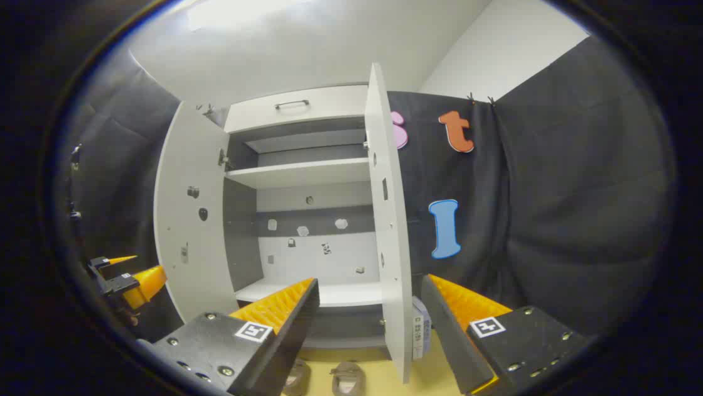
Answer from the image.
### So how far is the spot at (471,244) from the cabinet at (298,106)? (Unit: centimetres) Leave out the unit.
103

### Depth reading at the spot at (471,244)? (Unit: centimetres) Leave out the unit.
85

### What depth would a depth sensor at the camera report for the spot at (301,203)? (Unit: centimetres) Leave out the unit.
82

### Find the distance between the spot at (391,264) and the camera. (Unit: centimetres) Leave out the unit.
32

